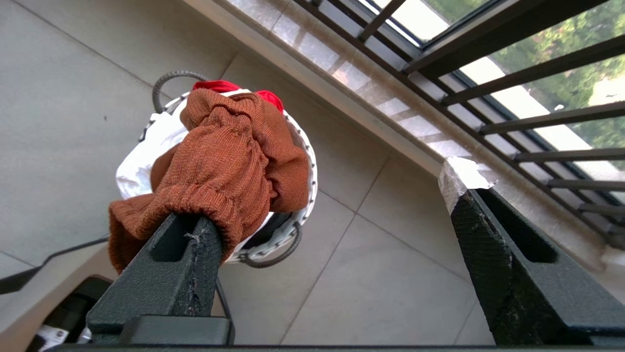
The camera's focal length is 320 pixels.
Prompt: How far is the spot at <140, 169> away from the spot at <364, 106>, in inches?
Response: 16.4 inches

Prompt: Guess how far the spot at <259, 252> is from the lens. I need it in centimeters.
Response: 56.1 centimeters

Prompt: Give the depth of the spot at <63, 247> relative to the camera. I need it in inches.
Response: 31.0 inches

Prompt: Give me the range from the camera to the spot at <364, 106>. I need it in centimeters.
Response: 63.1 centimeters

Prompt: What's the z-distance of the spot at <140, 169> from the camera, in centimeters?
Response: 49.9 centimeters

